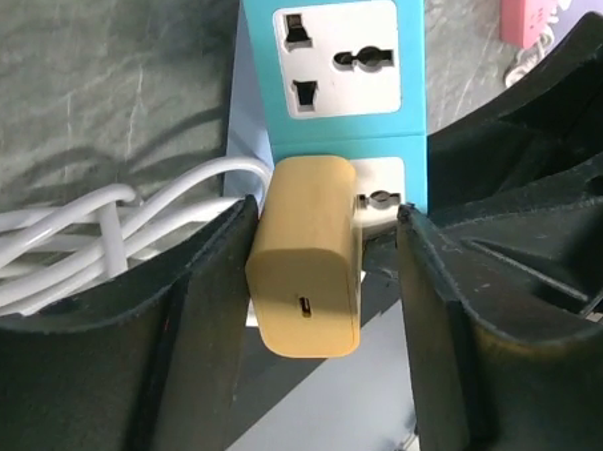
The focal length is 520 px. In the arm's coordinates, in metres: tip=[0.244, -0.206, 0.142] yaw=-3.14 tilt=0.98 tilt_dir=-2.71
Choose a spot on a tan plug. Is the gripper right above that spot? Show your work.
Tan plug: at (308, 262)
Going straight down, the gripper lands at: (82, 97)
Gap right in the picture ≈ -0.019 m (measured parallel to the ground, though from here the point appears right of the landing spot)
Gap up in the picture ≈ 0.000 m
Picture right, in the arm's axes = (cos(yaw), sin(yaw)) = (cos(-3.14), sin(-3.14)) = (-1.000, -0.002)
Picture up, in the arm's axes = (-sin(yaw), cos(yaw)) = (0.002, -1.000)
Move = gap right × picture right + gap up × picture up = -0.019 × (-1.000, -0.002) + 0.000 × (0.002, -1.000) = (0.019, 0.000) m
Target = tip + move = (0.244, -0.206) + (0.019, 0.000) = (0.263, -0.206) m
Distance to move = √(0.019² + 0.000²) = 0.019 m
Lined up (within 0.02 m)? 0.019 < 0.02, so yes
